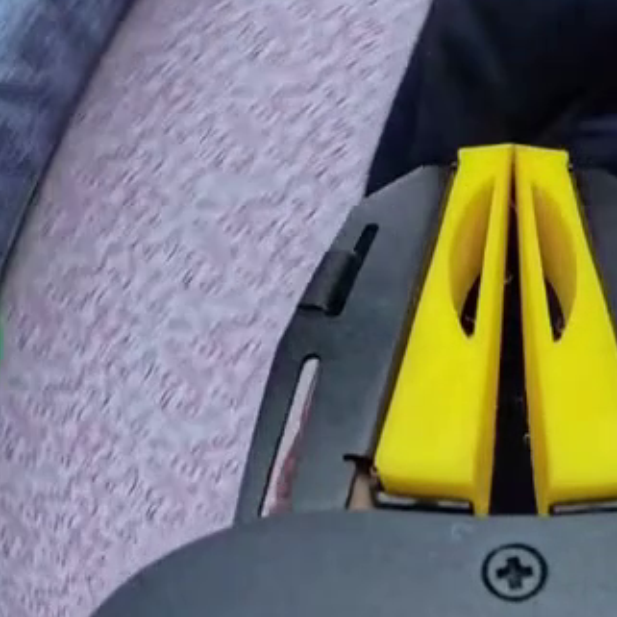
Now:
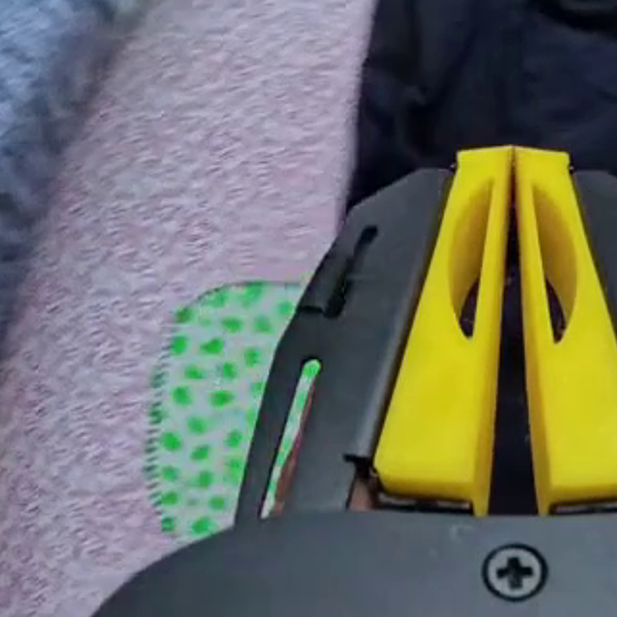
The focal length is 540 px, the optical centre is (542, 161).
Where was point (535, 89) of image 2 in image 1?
hidden
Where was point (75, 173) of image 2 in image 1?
out of view
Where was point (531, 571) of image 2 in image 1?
on the gripper
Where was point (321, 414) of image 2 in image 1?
on the gripper
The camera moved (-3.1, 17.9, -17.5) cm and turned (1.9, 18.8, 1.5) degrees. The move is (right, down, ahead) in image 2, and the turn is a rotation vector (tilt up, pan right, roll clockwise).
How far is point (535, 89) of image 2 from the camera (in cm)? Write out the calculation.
In image 1: hidden, so can't triangulate
Depth by eye ≈ 30.6 cm
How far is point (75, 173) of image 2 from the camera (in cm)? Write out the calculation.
In image 1: out of view, so can't triangulate
Depth by eye ≈ 17.4 cm
